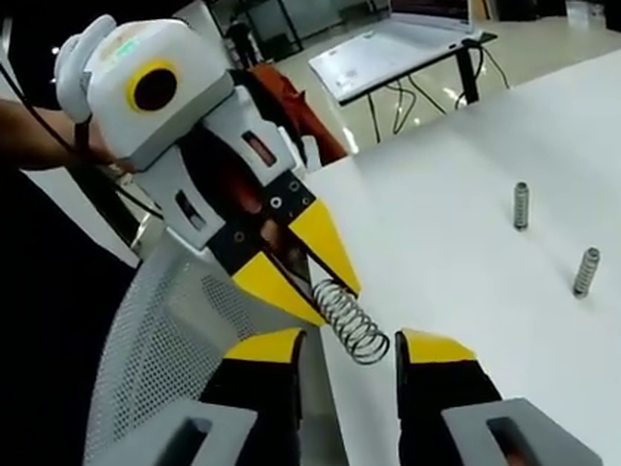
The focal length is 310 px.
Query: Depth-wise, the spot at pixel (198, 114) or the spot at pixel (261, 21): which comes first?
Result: The spot at pixel (198, 114).
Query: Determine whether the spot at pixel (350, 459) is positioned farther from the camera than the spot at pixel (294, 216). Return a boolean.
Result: True
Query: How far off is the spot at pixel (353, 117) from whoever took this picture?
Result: 274.0 cm.
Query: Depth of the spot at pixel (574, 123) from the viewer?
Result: 33.6 cm.
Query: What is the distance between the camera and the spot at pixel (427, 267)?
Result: 31.0 cm.
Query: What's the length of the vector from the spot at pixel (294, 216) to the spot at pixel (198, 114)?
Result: 7.7 cm.
